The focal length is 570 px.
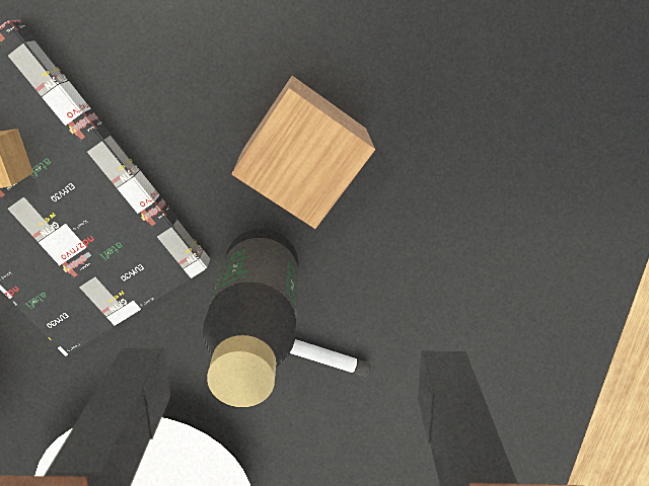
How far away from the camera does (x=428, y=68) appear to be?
32.3cm

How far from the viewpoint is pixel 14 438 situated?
1.372 feet

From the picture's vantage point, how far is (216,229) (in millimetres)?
357

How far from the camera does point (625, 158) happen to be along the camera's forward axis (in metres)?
0.35

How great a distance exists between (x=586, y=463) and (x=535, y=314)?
153.5cm

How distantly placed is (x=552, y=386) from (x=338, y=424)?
156 mm

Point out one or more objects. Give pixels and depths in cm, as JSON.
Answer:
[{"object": "bottle", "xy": [251, 317], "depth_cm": 26.9}, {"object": "book", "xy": [60, 217], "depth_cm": 33.6}, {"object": "block", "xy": [303, 153], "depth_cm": 28.6}, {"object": "pen", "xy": [331, 357], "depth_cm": 38.6}]

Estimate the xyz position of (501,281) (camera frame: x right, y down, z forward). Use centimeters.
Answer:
(11.6, 2.6, 37.7)

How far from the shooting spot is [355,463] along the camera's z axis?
43.4 centimetres

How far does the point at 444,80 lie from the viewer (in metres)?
0.33

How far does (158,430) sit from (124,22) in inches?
10.70

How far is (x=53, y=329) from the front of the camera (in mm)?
366

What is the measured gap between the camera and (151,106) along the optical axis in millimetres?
327

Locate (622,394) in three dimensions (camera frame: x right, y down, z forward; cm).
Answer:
(80.8, 41.2, 157.2)

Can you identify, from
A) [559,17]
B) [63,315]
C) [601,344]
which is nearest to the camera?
[559,17]

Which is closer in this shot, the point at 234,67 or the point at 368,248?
the point at 234,67

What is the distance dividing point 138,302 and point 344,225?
140 mm

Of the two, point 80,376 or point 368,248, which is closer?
point 368,248
